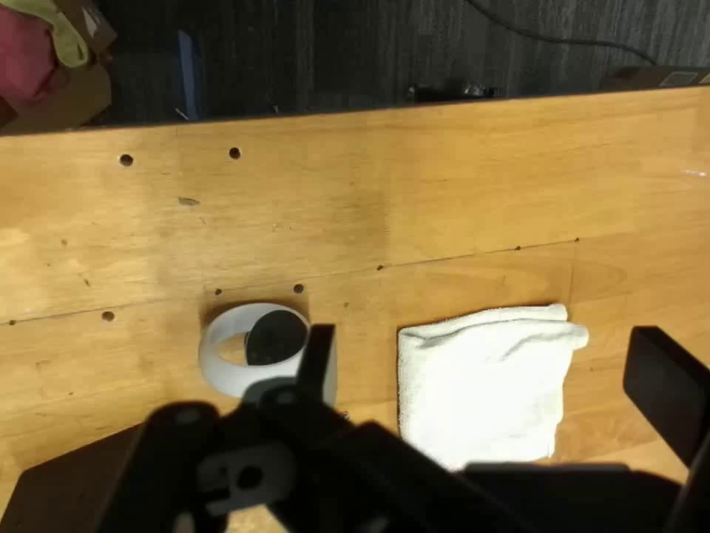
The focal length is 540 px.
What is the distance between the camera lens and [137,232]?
1.450 feet

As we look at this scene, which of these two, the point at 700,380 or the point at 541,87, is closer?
the point at 700,380

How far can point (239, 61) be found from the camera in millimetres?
1264

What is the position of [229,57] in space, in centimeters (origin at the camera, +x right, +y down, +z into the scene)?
(-28.4, -47.7, 125.5)

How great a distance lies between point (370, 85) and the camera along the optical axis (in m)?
1.35

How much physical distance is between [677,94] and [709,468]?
543 millimetres

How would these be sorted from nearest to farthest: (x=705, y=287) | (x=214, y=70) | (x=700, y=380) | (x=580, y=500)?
(x=580, y=500)
(x=700, y=380)
(x=705, y=287)
(x=214, y=70)

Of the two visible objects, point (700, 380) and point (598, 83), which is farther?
point (598, 83)

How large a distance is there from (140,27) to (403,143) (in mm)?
970

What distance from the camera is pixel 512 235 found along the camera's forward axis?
0.53 meters

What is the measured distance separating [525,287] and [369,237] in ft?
0.60

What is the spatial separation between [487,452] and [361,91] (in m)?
0.99

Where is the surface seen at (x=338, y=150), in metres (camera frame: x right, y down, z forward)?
(-0.014, -0.097, 0.457)

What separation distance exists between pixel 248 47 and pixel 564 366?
1020mm

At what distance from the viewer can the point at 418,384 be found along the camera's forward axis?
54.2 centimetres

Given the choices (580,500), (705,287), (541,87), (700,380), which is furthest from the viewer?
(541,87)

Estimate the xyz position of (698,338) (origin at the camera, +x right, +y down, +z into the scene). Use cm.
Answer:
(42.7, 9.0, 65.5)

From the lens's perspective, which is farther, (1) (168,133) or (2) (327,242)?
(2) (327,242)

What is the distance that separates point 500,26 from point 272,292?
117.7 centimetres

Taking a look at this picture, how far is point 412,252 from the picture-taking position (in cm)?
51.0

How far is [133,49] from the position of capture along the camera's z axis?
1.21 m

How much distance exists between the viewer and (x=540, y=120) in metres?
0.49

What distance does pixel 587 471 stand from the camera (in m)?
0.09
